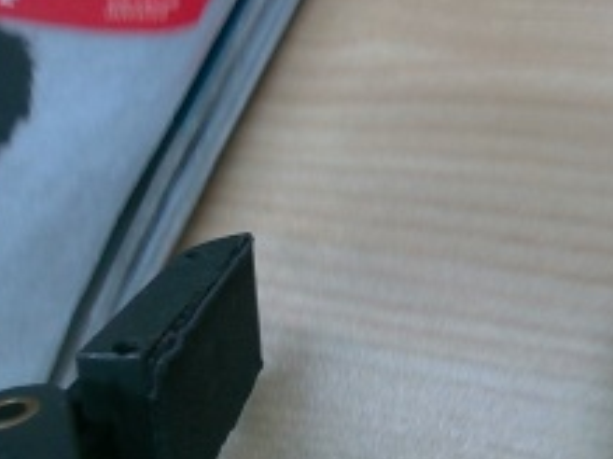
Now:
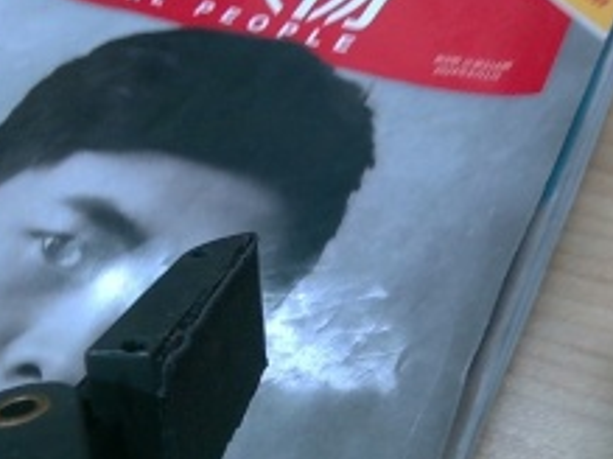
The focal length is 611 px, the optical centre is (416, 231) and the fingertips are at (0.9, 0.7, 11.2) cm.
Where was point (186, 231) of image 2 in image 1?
out of view
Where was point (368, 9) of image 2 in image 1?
out of view
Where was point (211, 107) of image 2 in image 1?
out of view
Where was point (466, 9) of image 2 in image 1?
out of view
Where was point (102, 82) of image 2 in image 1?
out of view
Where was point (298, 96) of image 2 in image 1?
out of view
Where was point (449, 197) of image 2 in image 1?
[99, 140]
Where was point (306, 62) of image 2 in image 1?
out of view
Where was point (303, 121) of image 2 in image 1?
out of view
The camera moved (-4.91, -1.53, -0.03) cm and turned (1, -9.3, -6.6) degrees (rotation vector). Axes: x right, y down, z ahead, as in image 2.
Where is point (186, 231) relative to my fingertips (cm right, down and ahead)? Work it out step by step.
Match in image 1: out of view, so can't triangulate
Depth ≈ 13.6 cm
Right of the camera = (x − centre x) × depth ÷ focal length = (186 − 416) × 13.6 ÷ 611 = -5.1 cm
Down from the camera = (y − centre y) × depth ÷ focal length = (231 − 231) × 13.6 ÷ 611 = 0.0 cm
From the fingertips = (right, down, depth) − fingertips = (-5.1, 0.0, 13.6) − (0.9, 0.7, 11.2) = (-6.0, -0.7, 2.4) cm
Is that point where the fingertips would close? no
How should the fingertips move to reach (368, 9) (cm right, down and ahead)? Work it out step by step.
Match in image 1: out of view, so can't triangulate
Depth ≈ 17.5 cm
Right of the camera = (x − centre x) × depth ÷ focal length = (368 − 416) × 17.5 ÷ 611 = -1.4 cm
Down from the camera = (y − centre y) × depth ÷ focal length = (9 − 231) × 17.5 ÷ 611 = -6.4 cm
From the fingertips = (right, down, depth) − fingertips = (-1.4, -6.4, 17.5) − (0.9, 0.7, 11.2) = (-2.3, -7.1, 6.3) cm
Is that point where the fingertips would close? no
